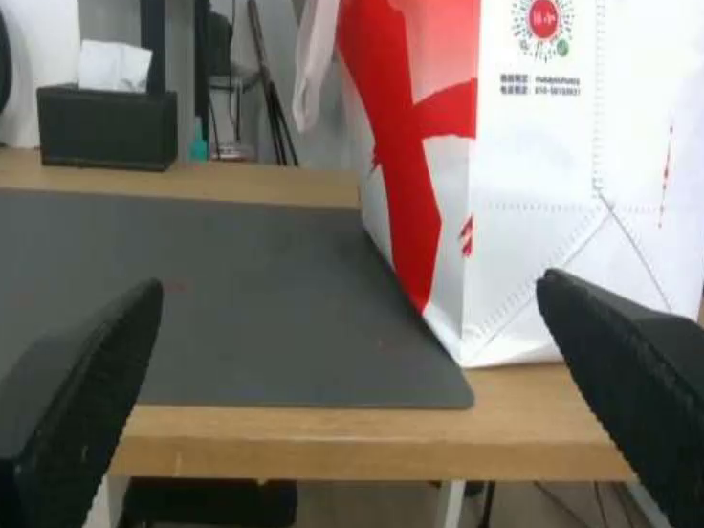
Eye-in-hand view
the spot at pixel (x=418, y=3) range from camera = 32.1 centimetres
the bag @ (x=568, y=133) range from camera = 32.5 centimetres
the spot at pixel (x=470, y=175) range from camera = 32.5 centimetres
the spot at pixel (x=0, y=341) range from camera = 31.0 centimetres
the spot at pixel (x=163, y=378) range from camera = 29.6 centimetres
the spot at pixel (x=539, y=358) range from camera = 35.9 centimetres
